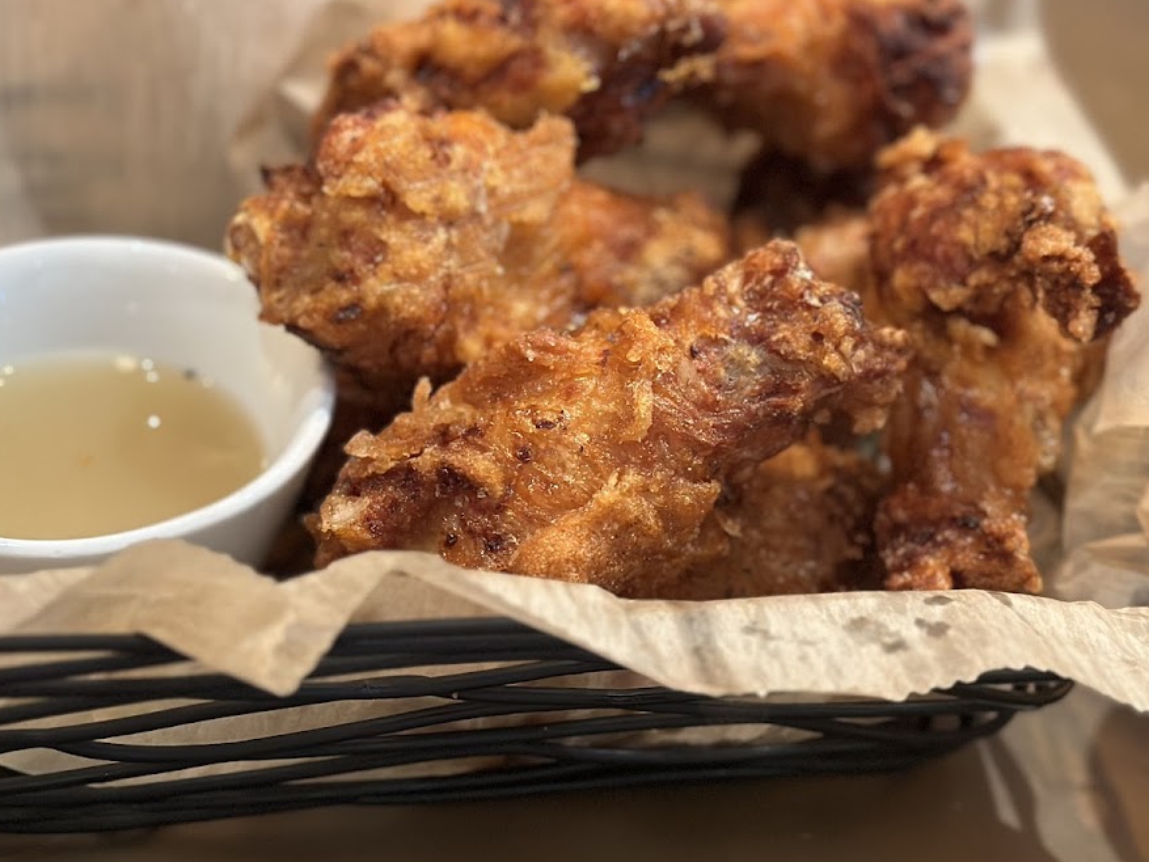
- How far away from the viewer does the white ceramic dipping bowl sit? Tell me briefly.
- About 307 mm from the camera.
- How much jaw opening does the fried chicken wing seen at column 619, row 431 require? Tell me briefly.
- Something like 34 mm.
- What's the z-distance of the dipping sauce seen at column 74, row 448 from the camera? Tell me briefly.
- 295 mm.
